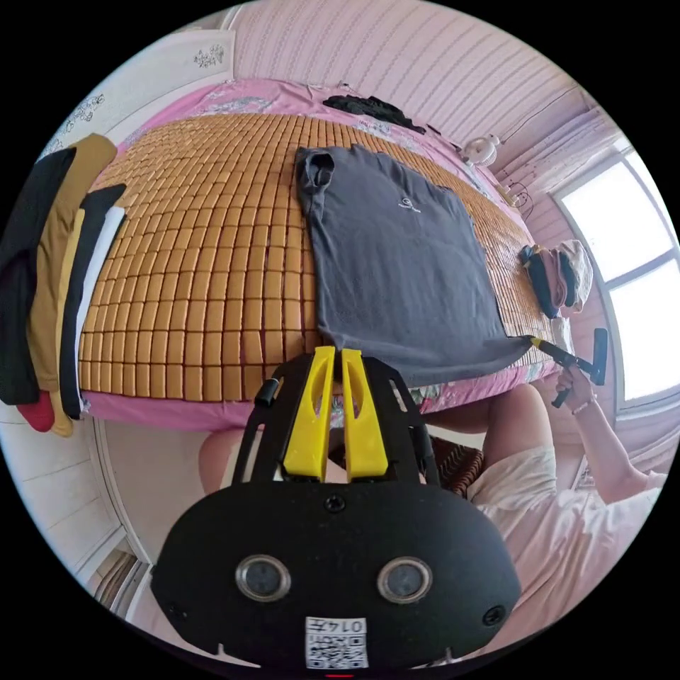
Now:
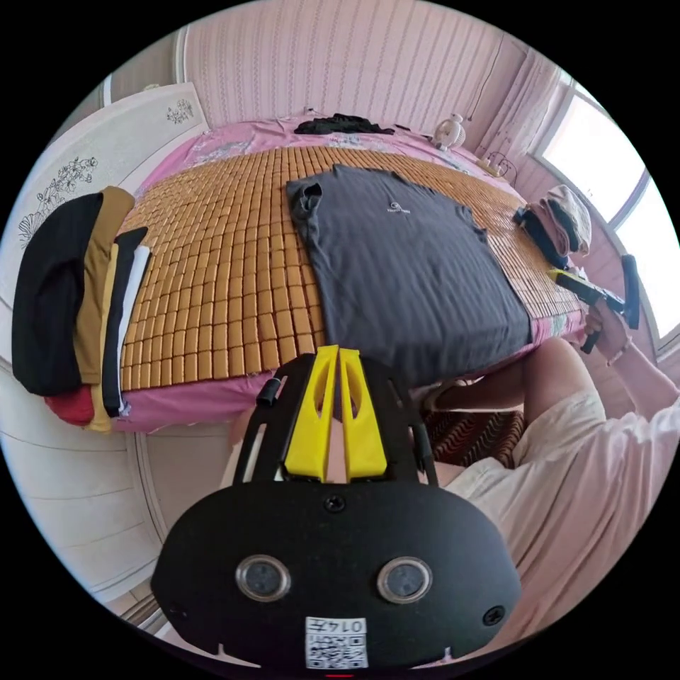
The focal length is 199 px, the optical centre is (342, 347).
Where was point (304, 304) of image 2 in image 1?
[298, 325]
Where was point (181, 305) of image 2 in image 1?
[150, 295]
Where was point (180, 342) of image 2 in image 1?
[146, 345]
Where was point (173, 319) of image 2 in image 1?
[139, 311]
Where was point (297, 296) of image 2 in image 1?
[292, 312]
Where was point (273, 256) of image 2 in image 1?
[269, 252]
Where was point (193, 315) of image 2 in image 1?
[163, 312]
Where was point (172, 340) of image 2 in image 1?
[136, 339]
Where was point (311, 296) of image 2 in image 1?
[307, 315]
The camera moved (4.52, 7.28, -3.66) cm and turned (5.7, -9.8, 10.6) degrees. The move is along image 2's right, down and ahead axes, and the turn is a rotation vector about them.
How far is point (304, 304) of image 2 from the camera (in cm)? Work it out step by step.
Match in image 1: (298, 325)
Lens distortion: small
With the camera's turn undone = (298, 325) rotated by (-5.7, 9.8, -10.6) degrees = (331, 350)
Parallax in y = 350 - 304 = 46 px
Pixels from centre = 350 - 347 = 3 px
Depth = (focal length * move down - pixels from centre * move ahead) / parallax = (199 * 7.28 - 3 * (-3.66)) / 46 = (1448.72 - (-10.98)) / 46 = 1459.7 / 46 = 31.7 cm
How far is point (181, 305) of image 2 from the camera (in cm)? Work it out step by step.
Match in image 1: (150, 295)
Lens distortion: too large to triangulate
Estimated depth: about 29.2 cm
